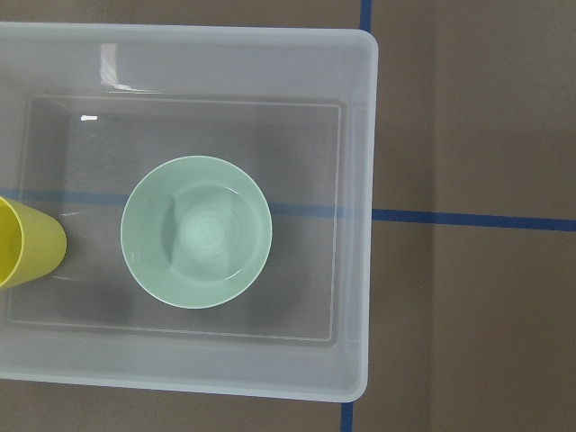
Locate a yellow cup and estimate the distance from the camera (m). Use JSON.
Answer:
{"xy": [27, 244], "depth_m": 0.310}

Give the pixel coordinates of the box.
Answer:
(355, 217)

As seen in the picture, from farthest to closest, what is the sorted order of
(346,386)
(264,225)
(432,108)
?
1. (432,108)
2. (264,225)
3. (346,386)

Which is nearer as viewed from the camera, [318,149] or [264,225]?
[264,225]

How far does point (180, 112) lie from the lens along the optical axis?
38.3 centimetres

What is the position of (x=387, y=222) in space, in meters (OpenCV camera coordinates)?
(0.087, 0.004, 0.367)

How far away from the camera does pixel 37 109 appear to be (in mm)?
389

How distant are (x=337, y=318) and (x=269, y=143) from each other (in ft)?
0.54

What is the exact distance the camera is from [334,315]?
1.187ft

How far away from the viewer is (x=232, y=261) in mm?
369

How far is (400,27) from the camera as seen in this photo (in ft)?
1.25

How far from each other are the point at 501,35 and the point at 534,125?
0.09m

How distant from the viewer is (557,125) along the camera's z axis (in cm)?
36.8

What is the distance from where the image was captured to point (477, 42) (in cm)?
37.7

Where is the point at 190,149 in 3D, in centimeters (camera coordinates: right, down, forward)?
(-8.9, -6.2, 38.0)

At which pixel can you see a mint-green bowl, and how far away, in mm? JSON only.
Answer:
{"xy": [196, 230], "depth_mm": 372}

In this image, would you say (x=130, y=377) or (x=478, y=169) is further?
(x=478, y=169)

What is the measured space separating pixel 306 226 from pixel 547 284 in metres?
0.21

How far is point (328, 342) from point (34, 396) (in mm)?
262

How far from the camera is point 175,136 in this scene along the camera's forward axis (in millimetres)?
382
